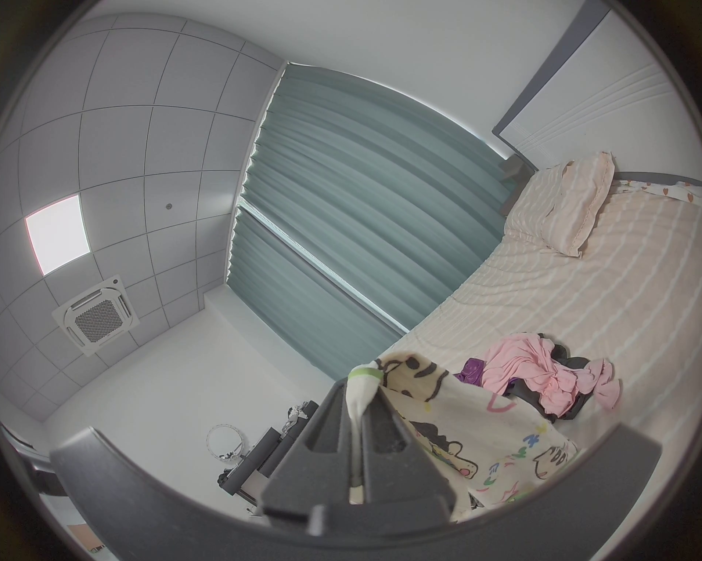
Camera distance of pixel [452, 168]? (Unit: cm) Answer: 121.8 cm.
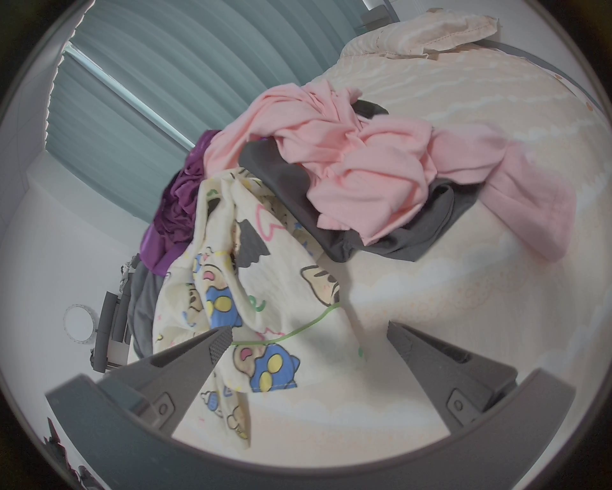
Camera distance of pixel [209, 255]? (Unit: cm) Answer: 12.2 cm.
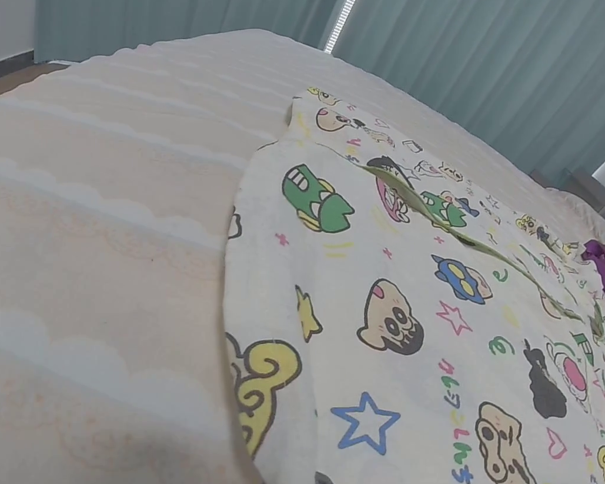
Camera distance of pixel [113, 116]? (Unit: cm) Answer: 20.1 cm.
